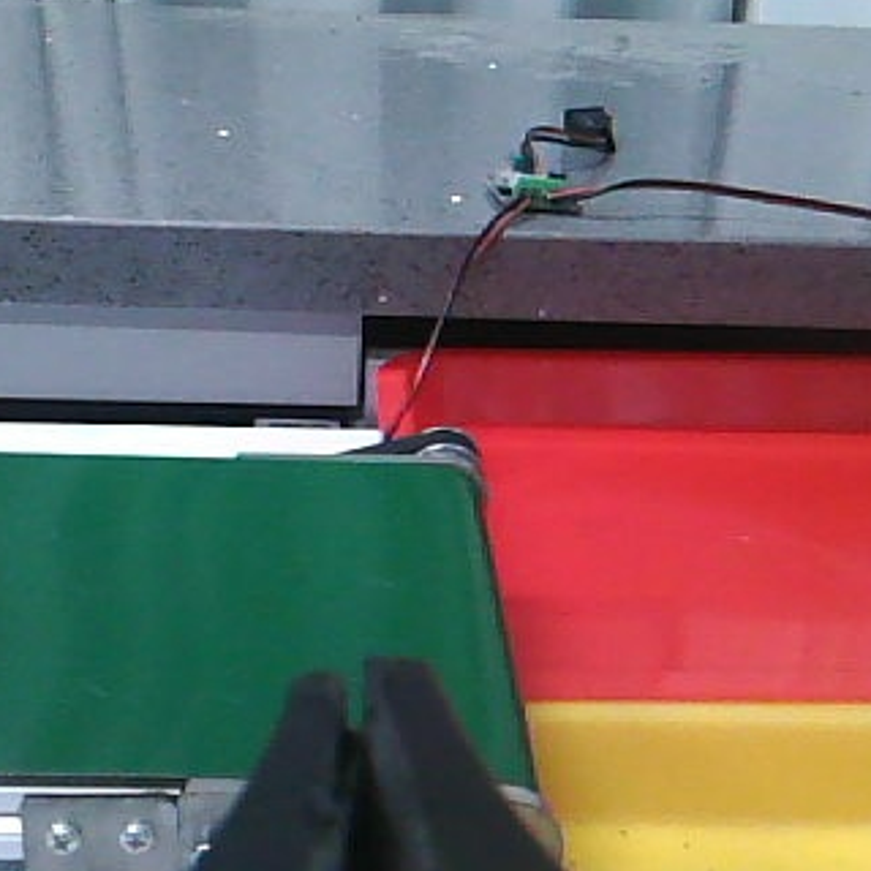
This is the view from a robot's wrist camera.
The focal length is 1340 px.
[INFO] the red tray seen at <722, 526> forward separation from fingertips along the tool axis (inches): 15.1
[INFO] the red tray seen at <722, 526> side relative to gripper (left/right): right
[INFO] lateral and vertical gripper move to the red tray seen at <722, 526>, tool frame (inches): right 5.6 and down 6.3
